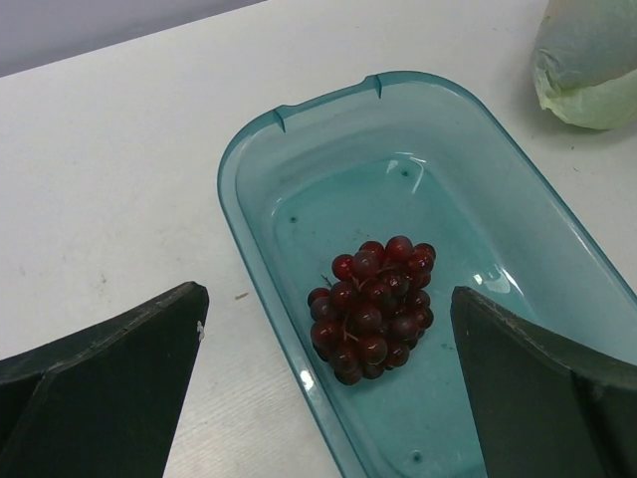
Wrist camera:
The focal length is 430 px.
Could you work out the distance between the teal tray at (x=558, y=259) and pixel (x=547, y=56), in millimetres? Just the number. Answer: 205
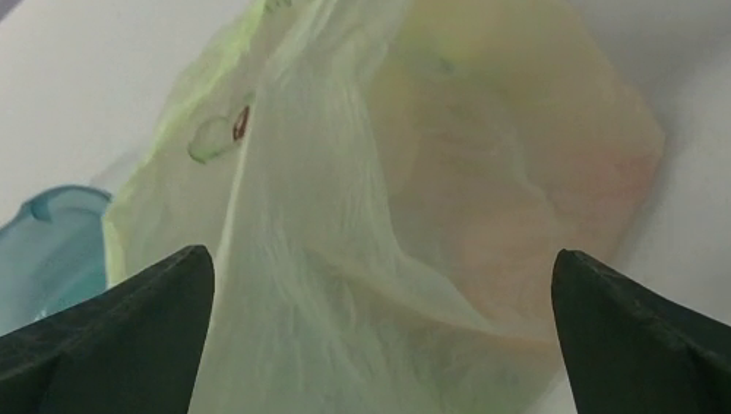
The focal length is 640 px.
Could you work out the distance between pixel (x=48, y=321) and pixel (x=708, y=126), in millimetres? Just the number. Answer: 362
